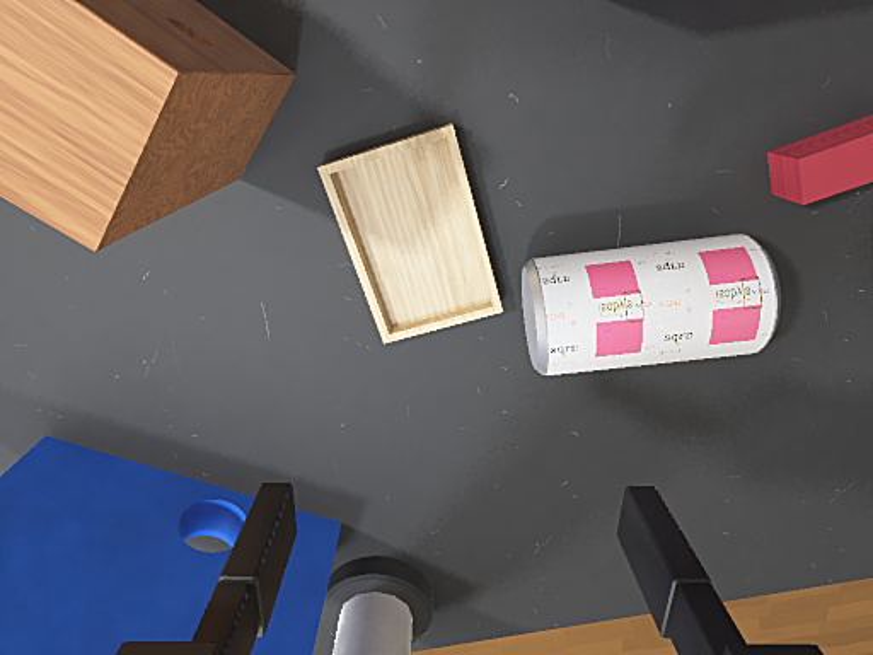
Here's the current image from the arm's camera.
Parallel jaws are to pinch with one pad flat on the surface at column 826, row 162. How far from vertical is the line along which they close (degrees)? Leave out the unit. 0
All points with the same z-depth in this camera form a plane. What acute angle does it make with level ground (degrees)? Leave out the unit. 25
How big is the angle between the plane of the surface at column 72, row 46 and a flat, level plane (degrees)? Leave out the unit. 0
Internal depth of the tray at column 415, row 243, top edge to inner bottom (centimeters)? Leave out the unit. 0.9
